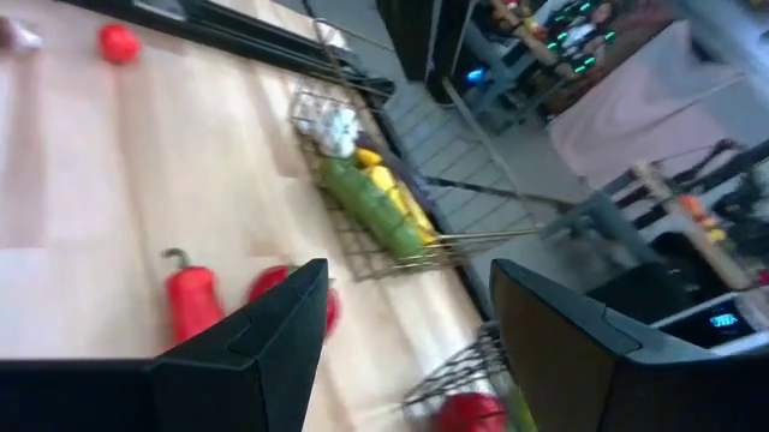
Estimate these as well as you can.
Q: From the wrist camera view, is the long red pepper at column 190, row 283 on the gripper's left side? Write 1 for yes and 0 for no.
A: 1
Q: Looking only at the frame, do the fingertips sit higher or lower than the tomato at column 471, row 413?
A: The fingertips are higher in the frame.
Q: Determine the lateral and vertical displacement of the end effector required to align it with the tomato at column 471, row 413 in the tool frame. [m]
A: In the gripper frame, pointing the fingers straight at the tomato at column 471, row 413 calls for a shift of 0.061 meters to the right and 0.204 meters down.
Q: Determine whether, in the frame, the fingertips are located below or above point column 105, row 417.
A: In the frame, the fingertips are above point column 105, row 417.
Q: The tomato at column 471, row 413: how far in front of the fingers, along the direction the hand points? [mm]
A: Approx. 139 millimeters.
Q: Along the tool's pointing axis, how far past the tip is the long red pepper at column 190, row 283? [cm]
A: Something like 13.0 centimeters.
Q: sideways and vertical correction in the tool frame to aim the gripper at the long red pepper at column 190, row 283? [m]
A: It's 0.138 meters to the left and 0.080 meters down.
